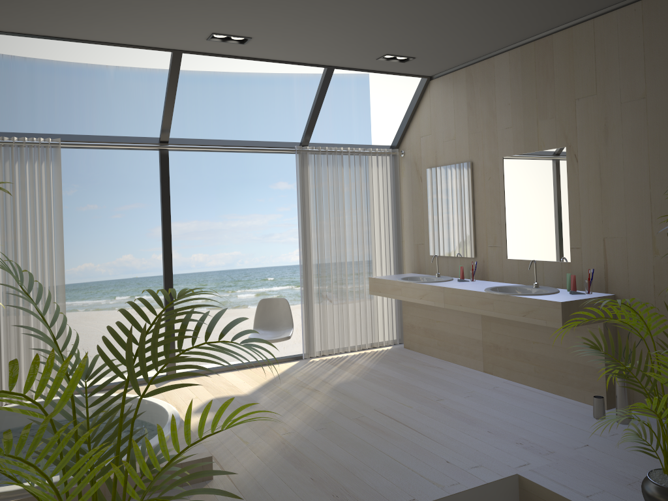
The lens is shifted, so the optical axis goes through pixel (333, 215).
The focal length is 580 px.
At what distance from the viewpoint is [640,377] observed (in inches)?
151

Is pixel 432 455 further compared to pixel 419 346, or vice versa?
pixel 419 346

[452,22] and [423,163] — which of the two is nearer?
[452,22]

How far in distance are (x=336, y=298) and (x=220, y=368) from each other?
4.30ft

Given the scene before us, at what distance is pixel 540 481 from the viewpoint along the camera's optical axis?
115 inches

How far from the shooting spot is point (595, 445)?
10.9ft

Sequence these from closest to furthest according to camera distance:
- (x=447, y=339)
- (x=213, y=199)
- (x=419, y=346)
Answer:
(x=447, y=339) → (x=419, y=346) → (x=213, y=199)

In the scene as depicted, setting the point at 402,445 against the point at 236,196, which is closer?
the point at 402,445

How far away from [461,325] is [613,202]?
1.83 meters

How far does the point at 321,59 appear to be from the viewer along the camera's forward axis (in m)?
4.97

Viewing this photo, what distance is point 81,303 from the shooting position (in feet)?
46.6

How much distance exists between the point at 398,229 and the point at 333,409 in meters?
2.45

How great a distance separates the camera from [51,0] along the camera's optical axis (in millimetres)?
3500

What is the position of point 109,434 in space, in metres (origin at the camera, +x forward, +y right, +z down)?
(3.75, -1.46, 1.42)

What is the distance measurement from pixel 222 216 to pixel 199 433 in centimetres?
1436

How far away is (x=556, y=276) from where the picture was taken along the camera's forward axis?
4441mm

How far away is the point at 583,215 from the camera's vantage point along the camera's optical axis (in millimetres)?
4206

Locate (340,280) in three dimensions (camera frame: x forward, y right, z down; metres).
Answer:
(5.81, 0.06, 0.65)

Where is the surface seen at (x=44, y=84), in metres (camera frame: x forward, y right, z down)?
(13.92, -6.99, -3.17)

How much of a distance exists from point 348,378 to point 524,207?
206cm

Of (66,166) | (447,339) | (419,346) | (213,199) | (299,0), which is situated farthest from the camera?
(213,199)

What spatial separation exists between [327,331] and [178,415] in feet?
7.56

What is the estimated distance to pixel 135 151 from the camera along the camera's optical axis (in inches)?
585
